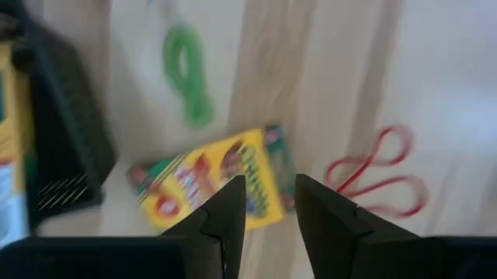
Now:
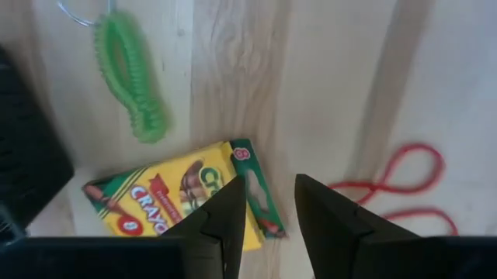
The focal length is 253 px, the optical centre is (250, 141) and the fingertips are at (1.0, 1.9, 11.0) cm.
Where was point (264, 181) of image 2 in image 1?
[288, 159]
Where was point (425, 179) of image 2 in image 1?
[401, 154]
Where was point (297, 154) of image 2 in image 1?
[312, 138]
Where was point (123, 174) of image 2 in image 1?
[168, 158]
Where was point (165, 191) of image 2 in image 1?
[206, 170]
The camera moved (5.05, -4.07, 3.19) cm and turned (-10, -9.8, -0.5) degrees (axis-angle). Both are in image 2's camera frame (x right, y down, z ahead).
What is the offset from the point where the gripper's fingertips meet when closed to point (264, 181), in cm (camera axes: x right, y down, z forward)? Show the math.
In image 1: (288, 159)
Lens distortion: small
Corrected for the turn = (288, 159) rotated by (10, 9.8, 0.5) degrees = (334, 115)
Parallax in x = 334 - 264 = 70 px
Pixels from centre = 334 - 250 = 84 px
Depth = (focal length * move right - pixels from centre * move ahead) / parallax = (253 * 5.05 - 84 * 3.19) / 70 = (1277.65 - 267.96) / 70 = 1009.69 / 70 = 14.4 cm
Right of the camera = (x - centre x) * depth / focal length = (264 - 250) * 14.4 / 253 = 0.8 cm
Down from the camera = (y - centre y) * depth / focal length = (181 - 141) * 14.4 / 253 = 2.3 cm
Offset = (right, down, depth) - fingertips = (0.8, 2.3, 14.4) - (1.0, 1.9, 11.0) = (-0.2, 0.4, 3.4) cm
Would closing now pinch that exact spot? no
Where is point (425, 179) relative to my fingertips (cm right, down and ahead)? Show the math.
In image 1: (401, 154)
Lens distortion: small
Corrected for the turn = (401, 154) rotated by (10, 9.8, 0.5) degrees = (468, 110)
Parallax in y = 110 - 179 = -69 px
Pixels from centre = 110 - 141 = -31 px
Depth = (focal length * move down - pixels from centre * move ahead) / parallax = (253 * (-4.07) - (-31) * 3.19) / (-69) = (-1029.71 - (-98.89)) / (-69) = -930.82 / (-69) = 13.5 cm
Right of the camera ~ 9.5 cm
Down from the camera ~ 2.0 cm
Offset = (right, down, depth) - fingertips = (9.5, 2.0, 13.5) - (1.0, 1.9, 11.0) = (8.5, 0.1, 2.5) cm
Would closing now pinch that exact spot? no
